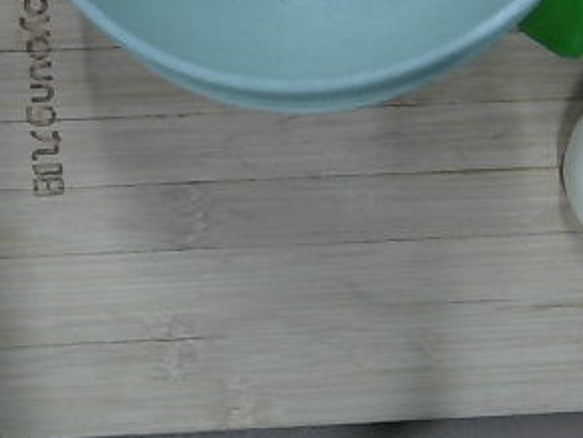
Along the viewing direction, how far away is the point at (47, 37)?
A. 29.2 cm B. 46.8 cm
A

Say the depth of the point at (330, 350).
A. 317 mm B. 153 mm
A

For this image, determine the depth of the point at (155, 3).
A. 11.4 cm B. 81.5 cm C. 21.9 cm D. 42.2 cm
C

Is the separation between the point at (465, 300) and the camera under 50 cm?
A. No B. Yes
B

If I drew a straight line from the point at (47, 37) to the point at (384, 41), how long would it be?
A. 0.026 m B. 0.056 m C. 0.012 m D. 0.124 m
D

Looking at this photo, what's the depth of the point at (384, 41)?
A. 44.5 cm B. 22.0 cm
B

